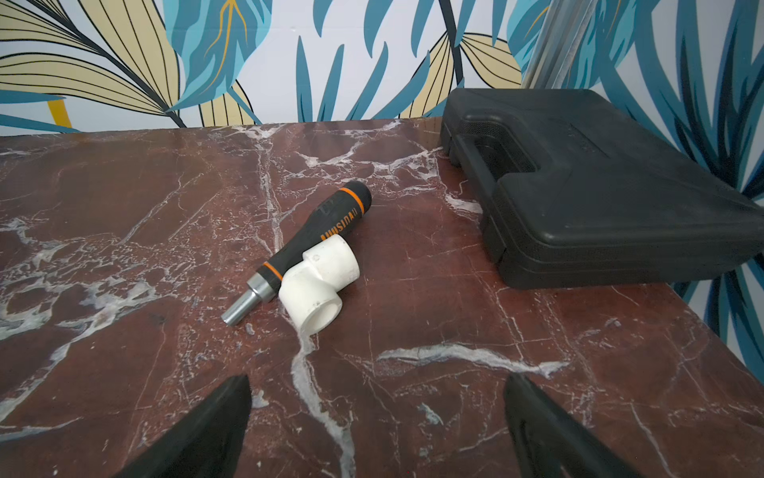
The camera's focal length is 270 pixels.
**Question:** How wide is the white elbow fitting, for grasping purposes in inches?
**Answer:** roughly 1.6in

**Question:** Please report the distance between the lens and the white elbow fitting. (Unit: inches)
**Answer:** roughly 7.6in

